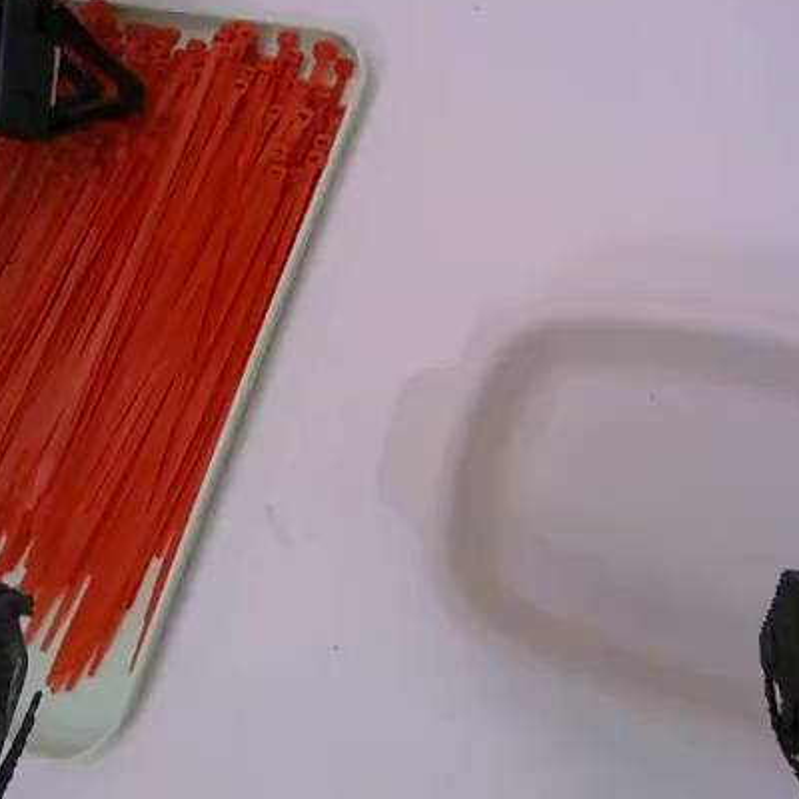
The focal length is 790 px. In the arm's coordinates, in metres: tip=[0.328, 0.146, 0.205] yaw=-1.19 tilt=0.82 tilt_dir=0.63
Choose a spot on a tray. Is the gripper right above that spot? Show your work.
Tray: at (78, 720)
Where the gripper would land: (554, 611)
Offset right in the image ≈ -0.213 m
Offset up in the image ≈ -0.047 m
Image right, in the arm's axes = (cos(yaw), sin(yaw)) = (cos(-1.19), sin(-1.19)) = (0.372, -0.928)
Image up, in the arm's axes = (-sin(yaw), cos(yaw)) = (0.928, 0.372)
Move = offset right × image right + offset up × image up = -0.213 × (0.372, -0.928) + (-0.047) × (0.928, 0.372) = (-0.123, 0.180) m
Target = tip + move = (0.328, 0.146) + (-0.123, 0.180) = (0.205, 0.326) m
Length of the move = √((-0.123)² + 0.180²) = 0.218 m
Lined up (within 0.02 m)? 0.218 ≥ 0.02, so no
